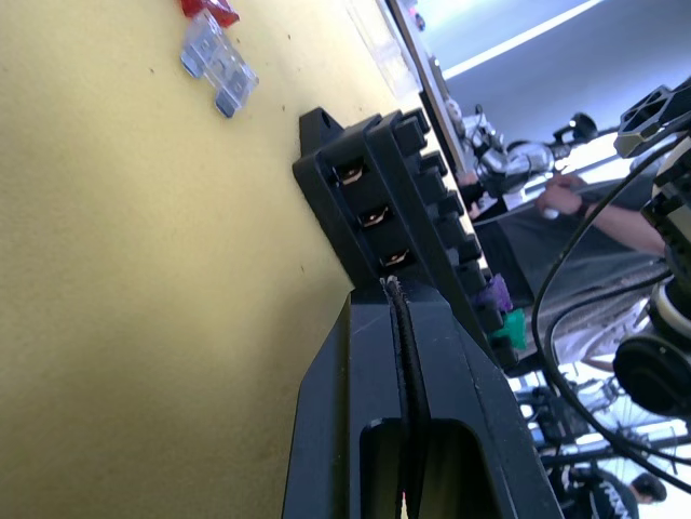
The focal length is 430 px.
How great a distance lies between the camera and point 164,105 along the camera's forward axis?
0.263 feet

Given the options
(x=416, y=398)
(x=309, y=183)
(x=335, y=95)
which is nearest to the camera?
(x=416, y=398)

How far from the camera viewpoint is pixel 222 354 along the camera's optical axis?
0.072 m

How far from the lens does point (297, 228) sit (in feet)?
0.353

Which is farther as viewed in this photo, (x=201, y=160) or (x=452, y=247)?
(x=452, y=247)

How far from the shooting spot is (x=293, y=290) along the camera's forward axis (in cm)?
9.5

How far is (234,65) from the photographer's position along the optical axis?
0.099 metres

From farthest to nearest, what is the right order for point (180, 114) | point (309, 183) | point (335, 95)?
point (335, 95), point (309, 183), point (180, 114)

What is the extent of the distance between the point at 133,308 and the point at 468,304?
95 millimetres

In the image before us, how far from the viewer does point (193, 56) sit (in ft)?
0.295

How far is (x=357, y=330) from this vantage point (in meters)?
0.072

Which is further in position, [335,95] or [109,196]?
[335,95]

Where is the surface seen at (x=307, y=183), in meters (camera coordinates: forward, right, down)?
(0.115, -0.010, -0.019)

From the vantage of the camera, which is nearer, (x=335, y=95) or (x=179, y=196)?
(x=179, y=196)

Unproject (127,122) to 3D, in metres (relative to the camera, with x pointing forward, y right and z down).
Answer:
(0.071, -0.036, -0.022)

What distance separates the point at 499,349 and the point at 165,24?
0.431ft

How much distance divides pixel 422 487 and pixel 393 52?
12.22 inches

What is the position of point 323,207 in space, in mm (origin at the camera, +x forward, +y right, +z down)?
(117, -6, -13)

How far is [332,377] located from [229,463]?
0.070 feet

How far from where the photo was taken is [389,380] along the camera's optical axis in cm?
6.2

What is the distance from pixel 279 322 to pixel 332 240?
0.041 metres

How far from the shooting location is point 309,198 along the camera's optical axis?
11.7cm
